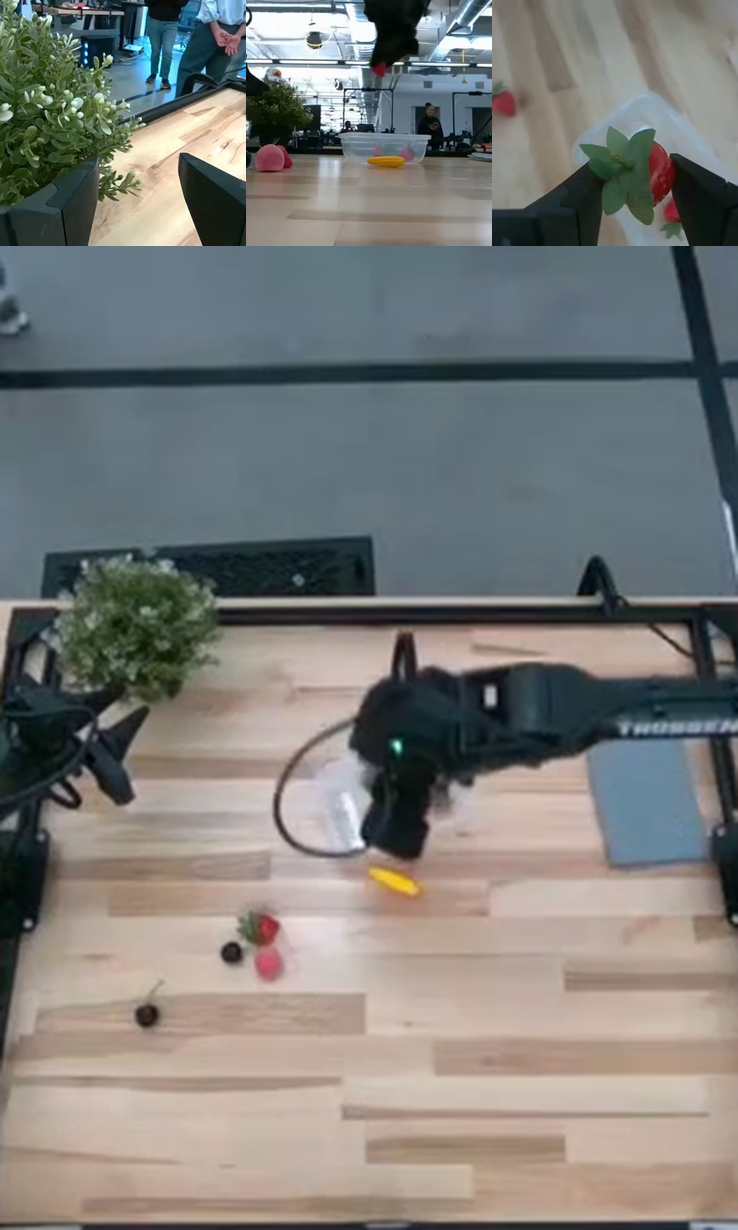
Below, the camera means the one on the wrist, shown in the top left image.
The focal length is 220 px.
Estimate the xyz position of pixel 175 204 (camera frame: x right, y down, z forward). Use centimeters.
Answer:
(6.9, 10.8, 29.2)

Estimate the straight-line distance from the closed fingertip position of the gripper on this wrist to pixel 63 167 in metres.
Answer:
0.051

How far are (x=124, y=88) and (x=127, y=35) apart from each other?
1.536 m

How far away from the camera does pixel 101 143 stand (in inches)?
6.50

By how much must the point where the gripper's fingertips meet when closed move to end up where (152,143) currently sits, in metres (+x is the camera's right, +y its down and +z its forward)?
(0.048, 0.017, 0.304)

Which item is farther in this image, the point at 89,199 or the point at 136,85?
the point at 136,85

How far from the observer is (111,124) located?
0.386 feet

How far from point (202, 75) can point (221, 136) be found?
0.936ft

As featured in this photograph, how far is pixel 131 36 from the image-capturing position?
4028mm

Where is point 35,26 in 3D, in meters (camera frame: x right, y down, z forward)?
(-0.055, -0.061, 0.139)

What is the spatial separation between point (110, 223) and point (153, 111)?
0.971 ft

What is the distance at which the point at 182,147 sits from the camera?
41.0cm

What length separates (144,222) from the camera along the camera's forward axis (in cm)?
26.4

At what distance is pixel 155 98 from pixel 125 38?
1.796 metres

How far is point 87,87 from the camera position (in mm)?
171

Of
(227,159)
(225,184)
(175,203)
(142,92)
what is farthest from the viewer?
(142,92)

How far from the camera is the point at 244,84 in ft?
2.470

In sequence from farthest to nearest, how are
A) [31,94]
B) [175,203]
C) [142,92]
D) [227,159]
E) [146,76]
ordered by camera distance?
1. [146,76]
2. [142,92]
3. [227,159]
4. [175,203]
5. [31,94]

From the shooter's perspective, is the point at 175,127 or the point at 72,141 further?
the point at 175,127

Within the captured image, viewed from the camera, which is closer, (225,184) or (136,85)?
(225,184)

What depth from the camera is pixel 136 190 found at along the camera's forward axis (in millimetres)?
306

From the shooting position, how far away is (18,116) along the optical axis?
4.51 inches

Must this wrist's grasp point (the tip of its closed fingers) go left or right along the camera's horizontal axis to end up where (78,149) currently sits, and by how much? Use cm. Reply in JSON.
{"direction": "left", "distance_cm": 3.1}

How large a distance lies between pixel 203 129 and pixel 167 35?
96.83 inches

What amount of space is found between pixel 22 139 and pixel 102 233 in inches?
7.02

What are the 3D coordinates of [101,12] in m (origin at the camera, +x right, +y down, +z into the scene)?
(-0.273, -1.391, 2.784)

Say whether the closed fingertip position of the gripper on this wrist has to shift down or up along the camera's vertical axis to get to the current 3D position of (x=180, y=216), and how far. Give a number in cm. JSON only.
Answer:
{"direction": "down", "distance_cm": 9.7}
